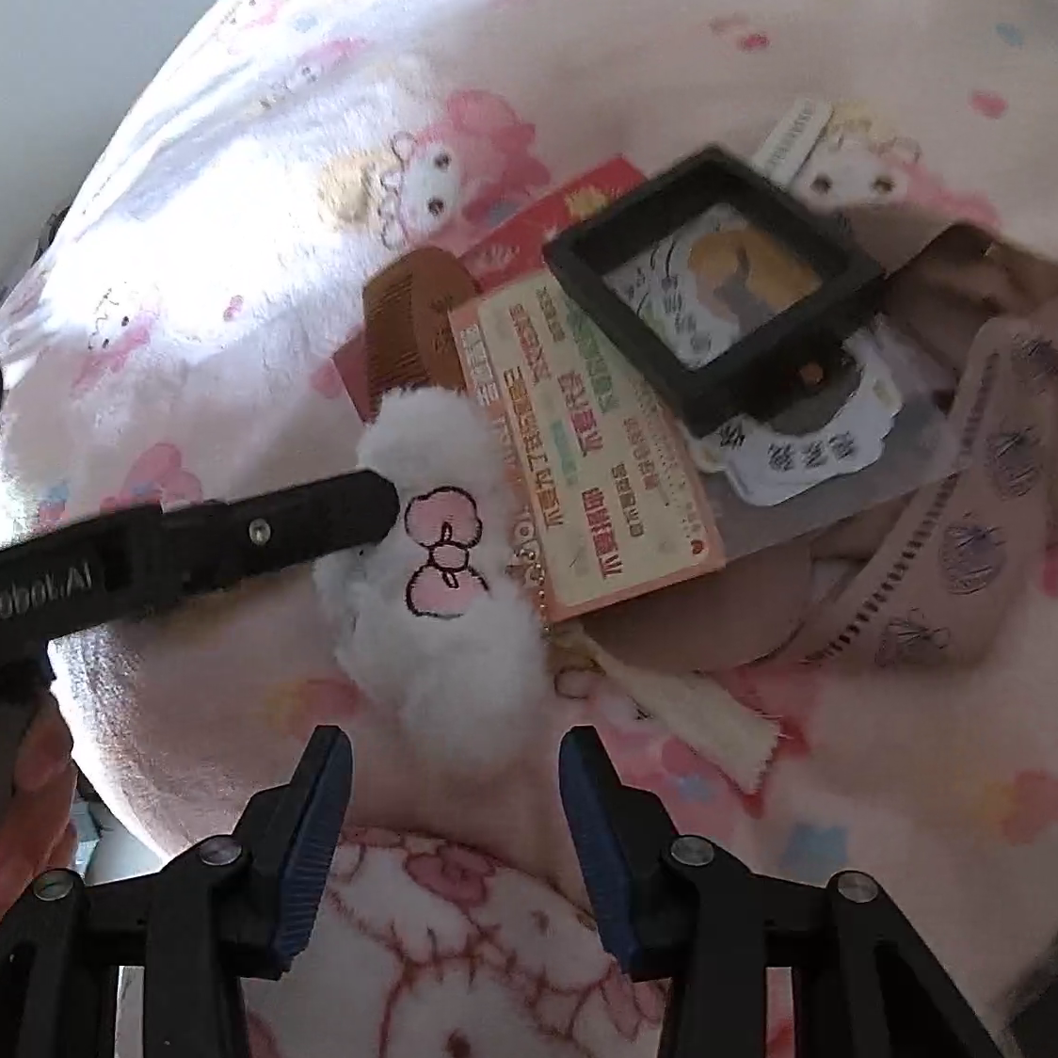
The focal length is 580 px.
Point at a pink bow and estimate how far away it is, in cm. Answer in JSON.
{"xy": [442, 520], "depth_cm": 14.4}
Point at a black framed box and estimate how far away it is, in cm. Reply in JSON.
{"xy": [782, 355], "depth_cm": 10.9}
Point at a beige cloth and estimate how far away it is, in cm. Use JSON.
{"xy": [944, 585], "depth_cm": 9.1}
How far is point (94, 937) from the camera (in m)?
0.060
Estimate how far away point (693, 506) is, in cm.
12.4
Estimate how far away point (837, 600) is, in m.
0.106
